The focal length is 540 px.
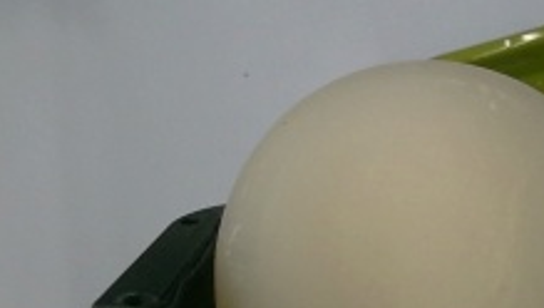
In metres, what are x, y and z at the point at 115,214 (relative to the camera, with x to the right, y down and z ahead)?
(-0.066, 0.027, 0.247)

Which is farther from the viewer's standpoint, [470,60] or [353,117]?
[470,60]

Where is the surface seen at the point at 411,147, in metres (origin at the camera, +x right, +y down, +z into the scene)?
(0.019, -0.001, 0.072)

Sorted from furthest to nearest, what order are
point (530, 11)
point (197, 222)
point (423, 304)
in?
point (530, 11) → point (197, 222) → point (423, 304)

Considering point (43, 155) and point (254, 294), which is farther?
point (43, 155)

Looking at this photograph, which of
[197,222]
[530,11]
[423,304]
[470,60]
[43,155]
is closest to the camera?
[423,304]

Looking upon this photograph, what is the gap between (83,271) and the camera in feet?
0.79

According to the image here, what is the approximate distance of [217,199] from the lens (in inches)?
9.35

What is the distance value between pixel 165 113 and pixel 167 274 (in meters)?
0.19

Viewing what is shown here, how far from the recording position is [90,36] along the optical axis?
11.11 inches

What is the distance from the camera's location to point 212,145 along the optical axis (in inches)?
9.70

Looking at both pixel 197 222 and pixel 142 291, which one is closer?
pixel 142 291

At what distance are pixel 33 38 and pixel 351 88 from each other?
24.8 centimetres

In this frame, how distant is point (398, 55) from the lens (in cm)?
23.8

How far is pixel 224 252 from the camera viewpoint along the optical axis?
8.1cm

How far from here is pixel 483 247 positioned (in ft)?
0.22

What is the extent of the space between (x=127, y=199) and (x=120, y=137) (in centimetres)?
3.0

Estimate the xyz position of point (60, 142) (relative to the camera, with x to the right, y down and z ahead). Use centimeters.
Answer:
(-9.4, -0.4, 26.6)

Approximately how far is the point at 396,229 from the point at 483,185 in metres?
0.01

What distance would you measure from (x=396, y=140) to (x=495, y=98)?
0.02 metres

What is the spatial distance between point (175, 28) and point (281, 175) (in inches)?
8.18

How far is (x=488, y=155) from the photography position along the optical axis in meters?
0.07

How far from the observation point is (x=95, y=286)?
238 millimetres
